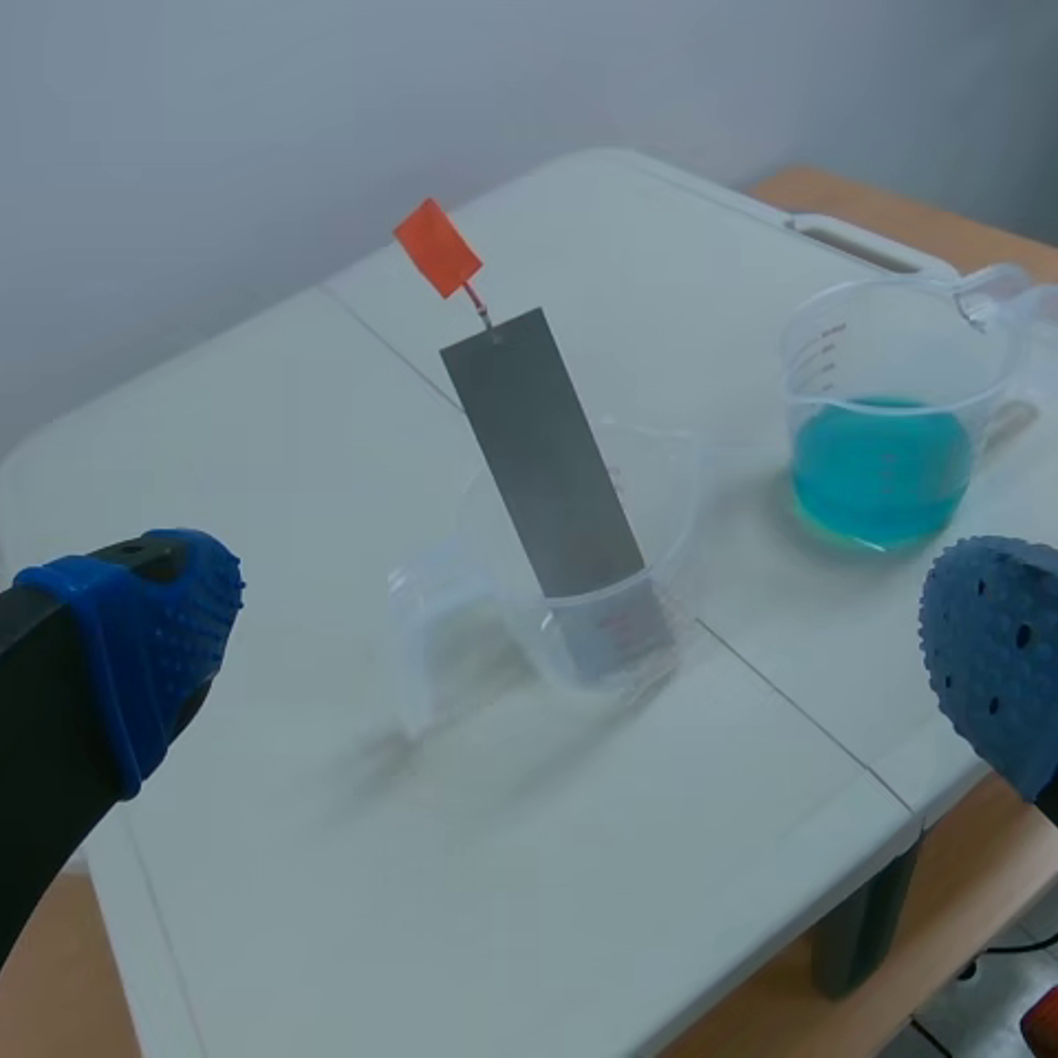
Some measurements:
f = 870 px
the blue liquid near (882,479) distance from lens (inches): 14.3
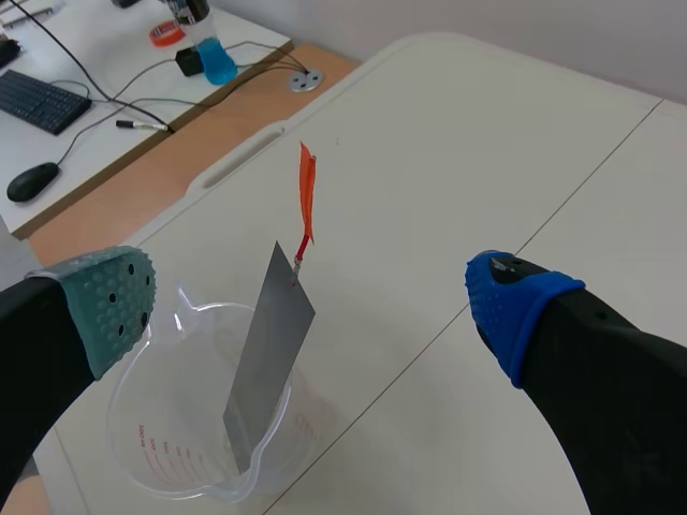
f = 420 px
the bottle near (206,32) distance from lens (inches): 33.0
